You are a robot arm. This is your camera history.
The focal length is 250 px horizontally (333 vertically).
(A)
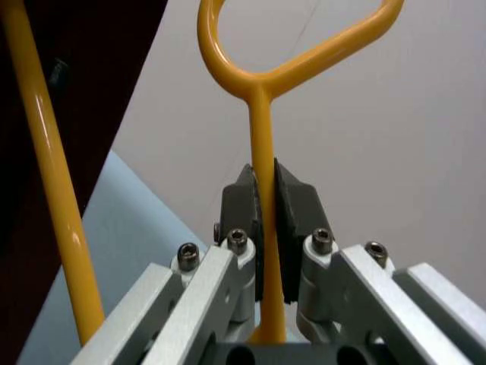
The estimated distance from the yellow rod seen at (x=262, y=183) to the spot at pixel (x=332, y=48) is 6.5 centimetres.
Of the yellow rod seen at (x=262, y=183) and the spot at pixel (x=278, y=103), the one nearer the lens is the yellow rod seen at (x=262, y=183).
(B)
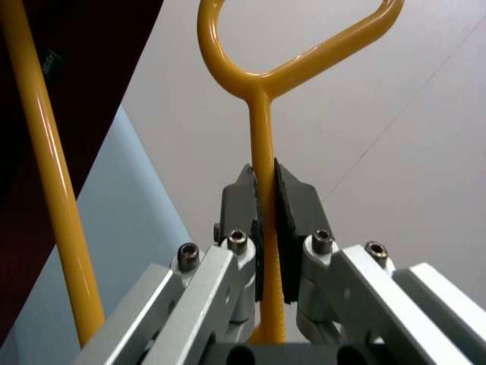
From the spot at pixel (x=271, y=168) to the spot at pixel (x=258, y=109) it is 2.4 centimetres.
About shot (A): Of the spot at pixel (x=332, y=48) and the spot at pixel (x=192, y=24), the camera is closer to the spot at pixel (x=332, y=48).
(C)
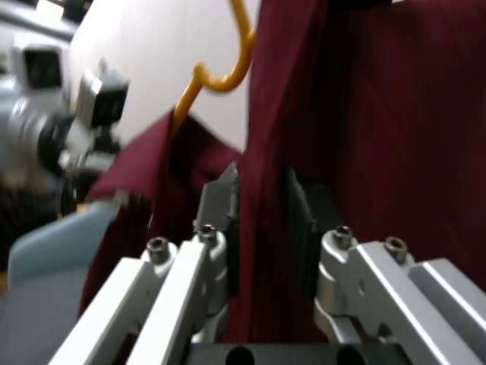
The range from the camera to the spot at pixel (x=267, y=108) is 12.8 centimetres.
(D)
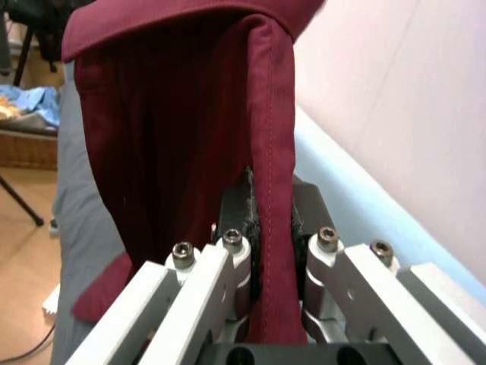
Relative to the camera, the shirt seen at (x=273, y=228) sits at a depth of 10.0 centimetres.
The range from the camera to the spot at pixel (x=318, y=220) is 9.9 centimetres.
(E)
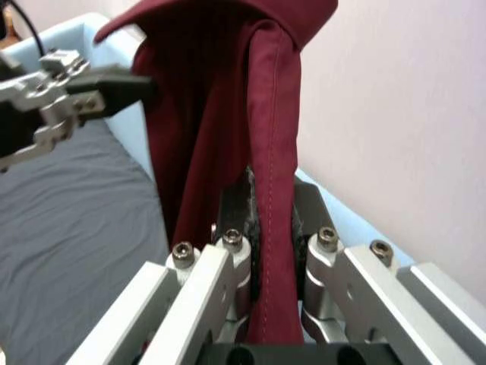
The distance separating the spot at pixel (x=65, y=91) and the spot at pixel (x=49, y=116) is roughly 1.9 centimetres.
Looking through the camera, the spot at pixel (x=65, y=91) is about 19.3 centimetres away.
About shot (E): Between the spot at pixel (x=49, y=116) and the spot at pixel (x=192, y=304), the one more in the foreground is the spot at pixel (x=192, y=304).
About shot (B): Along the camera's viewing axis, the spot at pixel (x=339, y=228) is 57.8 centimetres out.
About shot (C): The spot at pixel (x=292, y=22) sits 12.3 centimetres from the camera.
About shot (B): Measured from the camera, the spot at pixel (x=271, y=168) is 12.4 centimetres away.
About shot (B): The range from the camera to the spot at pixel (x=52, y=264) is 57.6 centimetres.
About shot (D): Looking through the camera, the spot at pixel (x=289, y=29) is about 13.0 centimetres away.
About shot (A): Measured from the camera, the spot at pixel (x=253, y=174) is 12.4 centimetres away.
